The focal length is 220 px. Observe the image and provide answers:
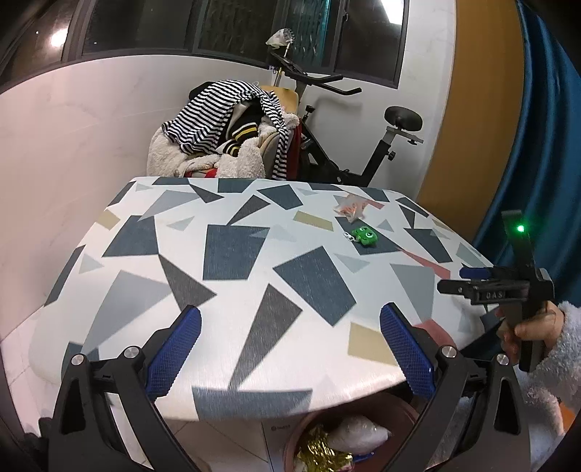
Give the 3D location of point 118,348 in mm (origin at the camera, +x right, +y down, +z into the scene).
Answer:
(-194, 121, 176)

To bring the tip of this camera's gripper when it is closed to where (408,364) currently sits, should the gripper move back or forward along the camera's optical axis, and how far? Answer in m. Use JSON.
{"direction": "back", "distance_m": 0.054}

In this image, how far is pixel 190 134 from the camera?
789 mm

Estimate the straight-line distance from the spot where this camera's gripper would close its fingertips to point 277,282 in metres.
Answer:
0.184

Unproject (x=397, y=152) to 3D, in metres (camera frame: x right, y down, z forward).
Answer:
(0.673, -0.551, 1.195)

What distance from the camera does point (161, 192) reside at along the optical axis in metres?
0.490

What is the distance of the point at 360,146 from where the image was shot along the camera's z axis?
1.304 m

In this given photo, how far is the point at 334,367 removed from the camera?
21.4 centimetres

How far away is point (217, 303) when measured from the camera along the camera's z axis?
0.867 feet

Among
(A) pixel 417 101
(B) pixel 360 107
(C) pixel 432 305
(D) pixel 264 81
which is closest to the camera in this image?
(C) pixel 432 305

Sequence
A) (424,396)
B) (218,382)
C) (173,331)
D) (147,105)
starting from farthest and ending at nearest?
(147,105), (218,382), (173,331), (424,396)

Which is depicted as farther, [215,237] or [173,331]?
[215,237]

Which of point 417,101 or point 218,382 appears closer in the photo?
point 218,382

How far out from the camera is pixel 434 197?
2.335 feet

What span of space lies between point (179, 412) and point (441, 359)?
22.1 cm

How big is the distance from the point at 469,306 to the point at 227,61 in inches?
60.94

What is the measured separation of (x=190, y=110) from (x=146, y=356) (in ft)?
3.326

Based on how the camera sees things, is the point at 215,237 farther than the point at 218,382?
Yes

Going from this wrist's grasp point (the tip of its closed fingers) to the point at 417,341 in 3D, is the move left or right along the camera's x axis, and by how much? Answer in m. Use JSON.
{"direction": "right", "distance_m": 0.055}

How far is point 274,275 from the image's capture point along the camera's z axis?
1.056 feet

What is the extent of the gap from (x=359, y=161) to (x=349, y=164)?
0.075 meters

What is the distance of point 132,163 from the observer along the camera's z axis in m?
0.838

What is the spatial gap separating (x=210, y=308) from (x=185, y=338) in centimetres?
17.3

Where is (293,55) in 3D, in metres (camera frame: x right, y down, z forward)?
(0.040, -1.541, 1.371)

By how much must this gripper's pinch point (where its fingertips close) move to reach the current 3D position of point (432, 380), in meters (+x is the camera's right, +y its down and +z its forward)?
(0.053, 0.016, -0.073)

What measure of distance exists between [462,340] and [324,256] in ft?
0.920

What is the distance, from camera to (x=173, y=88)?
0.810 metres
